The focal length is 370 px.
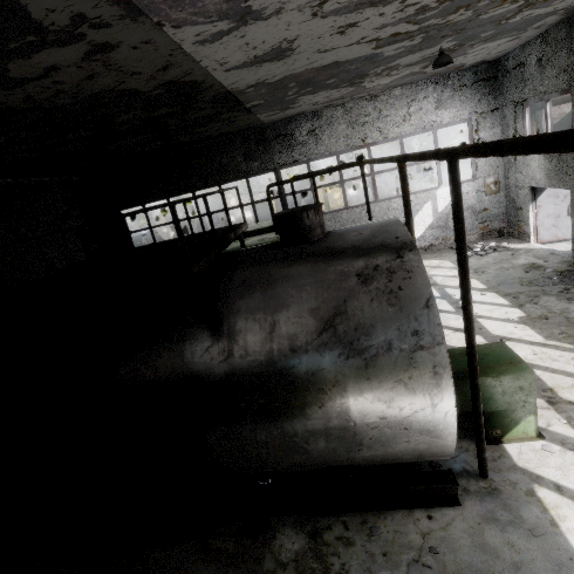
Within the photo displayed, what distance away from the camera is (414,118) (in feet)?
51.6

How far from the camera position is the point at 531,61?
12.9 meters

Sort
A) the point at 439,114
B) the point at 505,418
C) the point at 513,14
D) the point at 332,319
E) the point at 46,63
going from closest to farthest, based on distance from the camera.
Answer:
the point at 332,319, the point at 46,63, the point at 505,418, the point at 513,14, the point at 439,114

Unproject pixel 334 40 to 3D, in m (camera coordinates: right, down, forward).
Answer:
(0.88, -4.75, 7.32)

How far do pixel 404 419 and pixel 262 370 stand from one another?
1750mm

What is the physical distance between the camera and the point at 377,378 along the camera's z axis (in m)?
4.42

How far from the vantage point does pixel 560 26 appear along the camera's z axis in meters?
11.3

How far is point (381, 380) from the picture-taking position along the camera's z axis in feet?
14.5

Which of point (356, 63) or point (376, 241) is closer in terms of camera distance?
point (376, 241)

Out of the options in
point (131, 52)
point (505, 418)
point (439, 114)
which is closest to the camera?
point (131, 52)

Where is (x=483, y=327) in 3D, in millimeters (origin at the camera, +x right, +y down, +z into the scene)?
(4802, 1002, 9772)

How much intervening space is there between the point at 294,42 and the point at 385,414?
21.1 ft

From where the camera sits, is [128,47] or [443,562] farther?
[128,47]

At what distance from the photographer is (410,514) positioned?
5252 millimetres

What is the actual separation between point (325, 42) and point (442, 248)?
39.4 ft

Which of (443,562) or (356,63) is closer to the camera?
(443,562)

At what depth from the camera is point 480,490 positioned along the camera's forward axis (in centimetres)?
544

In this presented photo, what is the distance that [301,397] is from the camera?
14.9 ft

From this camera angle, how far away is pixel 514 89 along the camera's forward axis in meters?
14.2

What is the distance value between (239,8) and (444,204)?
45.4ft

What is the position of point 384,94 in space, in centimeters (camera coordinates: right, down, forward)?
(387, -777, 1552)

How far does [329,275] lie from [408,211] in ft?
8.60

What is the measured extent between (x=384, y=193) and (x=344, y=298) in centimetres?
3629
